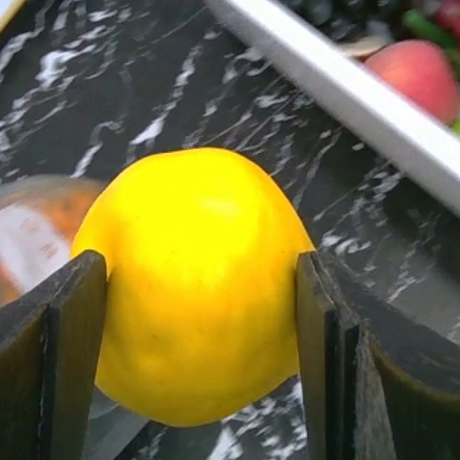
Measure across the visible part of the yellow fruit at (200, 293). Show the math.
Physical size ≈ 6.7 cm
Edge pixels: (174, 152), (223, 417)
Size in the image = sqrt((223 - 174)^2 + (417 - 152)^2) = 269 px
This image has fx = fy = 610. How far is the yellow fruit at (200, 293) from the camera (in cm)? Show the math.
Distance = focal length * physical size / size in the image = 610 * 6.7 / 269 = 15.2 cm
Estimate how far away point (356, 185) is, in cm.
44.1
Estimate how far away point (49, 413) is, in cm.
9.0
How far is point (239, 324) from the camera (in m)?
0.138
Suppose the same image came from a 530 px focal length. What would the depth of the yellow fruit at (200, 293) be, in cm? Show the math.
Distance = focal length * physical size / size in the image = 530 * 6.7 / 269 = 13.2 cm
